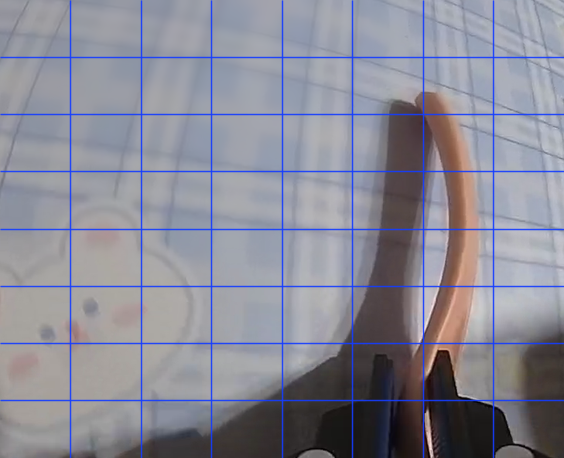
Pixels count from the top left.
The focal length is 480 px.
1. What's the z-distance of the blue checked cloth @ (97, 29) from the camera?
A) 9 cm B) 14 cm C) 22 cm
B
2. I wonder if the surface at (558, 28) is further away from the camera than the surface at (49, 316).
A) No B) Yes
B
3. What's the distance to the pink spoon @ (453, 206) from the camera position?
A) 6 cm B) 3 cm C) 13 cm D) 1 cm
C
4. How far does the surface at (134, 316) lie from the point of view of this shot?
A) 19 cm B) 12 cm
B
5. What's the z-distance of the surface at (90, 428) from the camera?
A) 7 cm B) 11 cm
B
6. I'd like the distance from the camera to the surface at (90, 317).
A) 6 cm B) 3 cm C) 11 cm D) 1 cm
C
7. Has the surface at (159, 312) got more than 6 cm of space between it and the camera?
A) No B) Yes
B
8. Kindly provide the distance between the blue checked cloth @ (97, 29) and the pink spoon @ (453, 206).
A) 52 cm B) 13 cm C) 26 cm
B
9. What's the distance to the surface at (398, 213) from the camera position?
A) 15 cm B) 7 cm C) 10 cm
A
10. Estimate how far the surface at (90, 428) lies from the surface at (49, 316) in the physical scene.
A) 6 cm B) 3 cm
B
